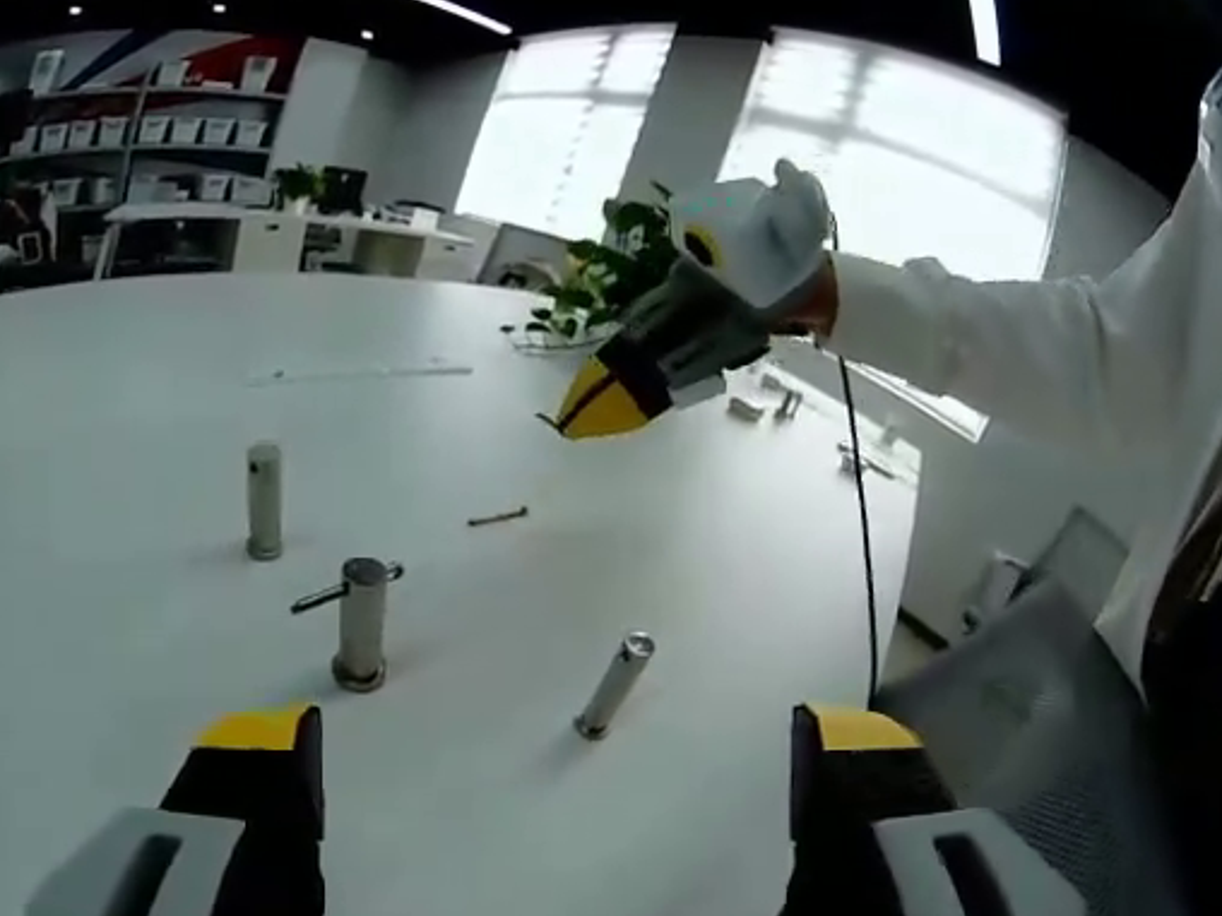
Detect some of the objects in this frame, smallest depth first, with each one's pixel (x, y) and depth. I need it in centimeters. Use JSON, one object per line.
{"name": "metal cylinder", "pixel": [636, 650], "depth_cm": 20.4}
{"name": "metal cylinder", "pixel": [359, 664], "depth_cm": 20.9}
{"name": "metal cylinder", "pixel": [265, 458], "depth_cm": 23.5}
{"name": "green potted plant", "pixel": [638, 253], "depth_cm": 83.4}
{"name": "green potted plant", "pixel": [297, 186], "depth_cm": 250.5}
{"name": "white storage box", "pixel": [217, 131], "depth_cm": 301.1}
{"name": "white desk", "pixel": [383, 248], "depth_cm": 324.6}
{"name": "white storage box", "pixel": [248, 133], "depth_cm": 324.9}
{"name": "white storage box", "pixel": [244, 188], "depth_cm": 351.8}

